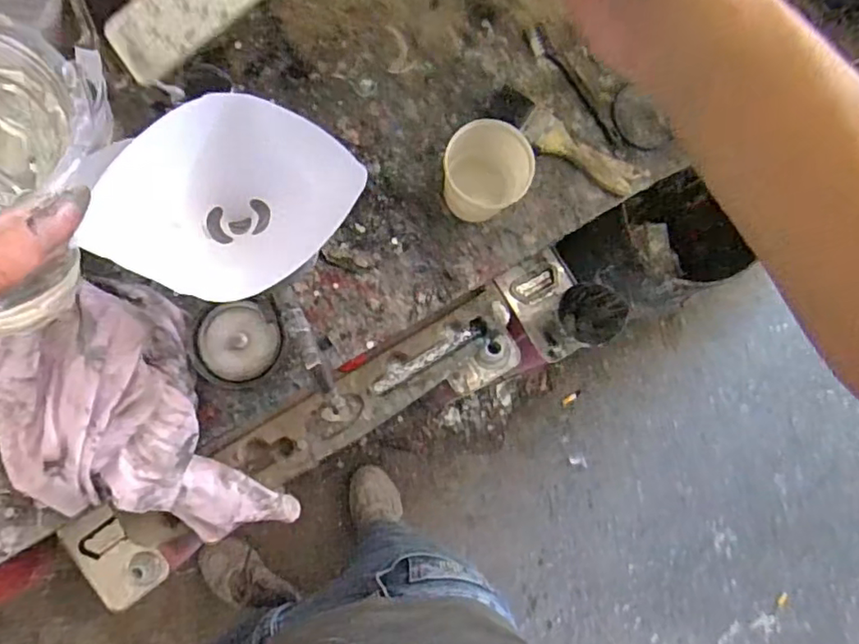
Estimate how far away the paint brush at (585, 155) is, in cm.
71.5
